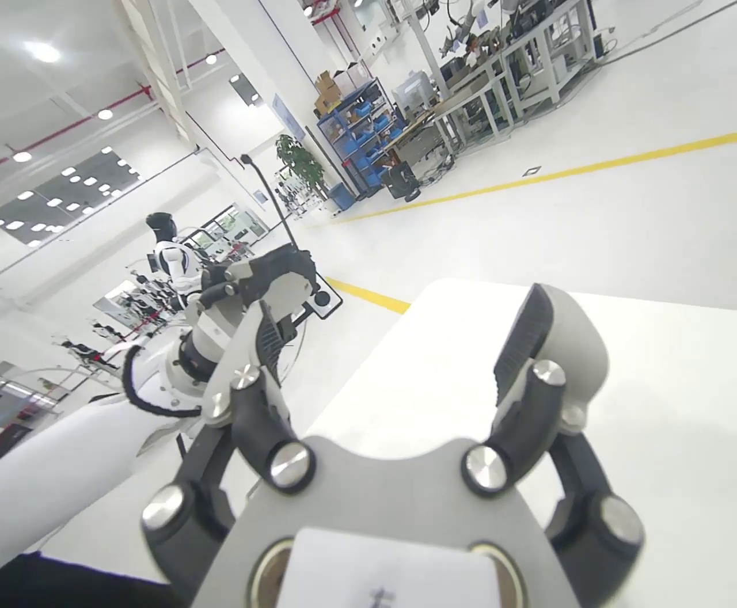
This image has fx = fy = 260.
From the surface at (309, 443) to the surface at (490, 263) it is 68.7 inches.
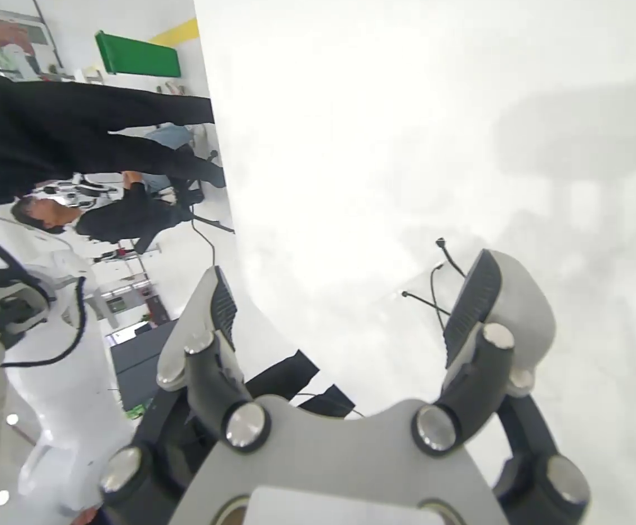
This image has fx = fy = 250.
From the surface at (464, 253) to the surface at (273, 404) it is 6.4 inches.
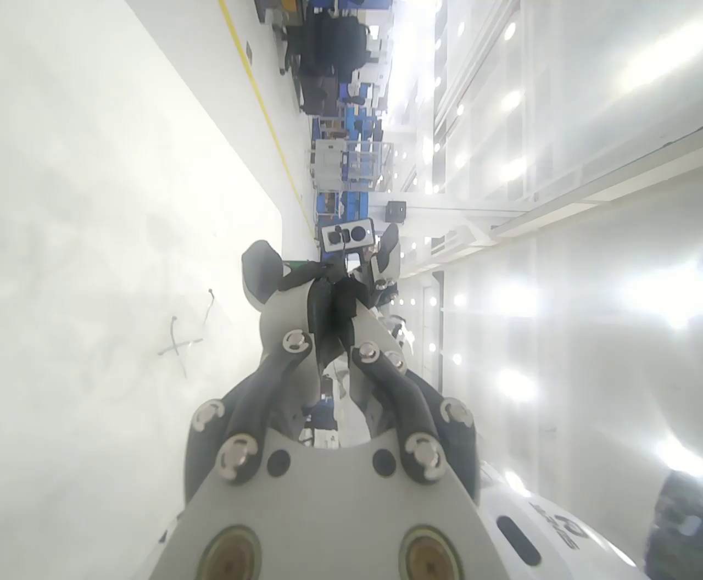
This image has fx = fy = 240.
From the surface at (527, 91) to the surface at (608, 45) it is 40.0 inches.
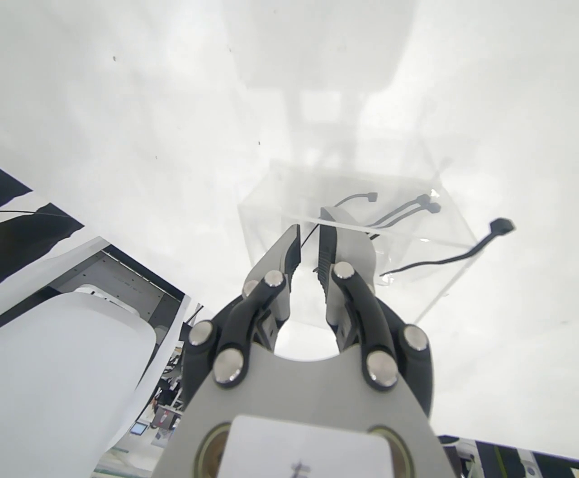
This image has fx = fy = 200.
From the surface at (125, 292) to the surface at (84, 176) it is 19.7 inches.
